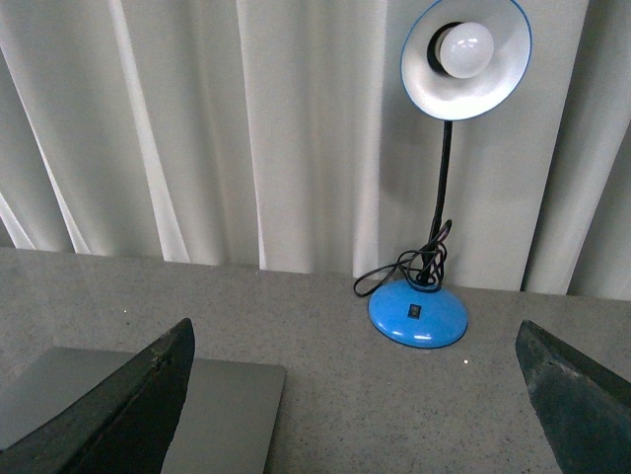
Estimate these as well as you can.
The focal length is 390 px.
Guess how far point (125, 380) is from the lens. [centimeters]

7.5

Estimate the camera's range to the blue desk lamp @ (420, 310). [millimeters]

534

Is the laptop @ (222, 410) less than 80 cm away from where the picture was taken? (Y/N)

Y

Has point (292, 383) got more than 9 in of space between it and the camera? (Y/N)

Y

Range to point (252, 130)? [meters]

0.547

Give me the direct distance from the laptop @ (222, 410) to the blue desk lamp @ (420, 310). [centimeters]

28.2

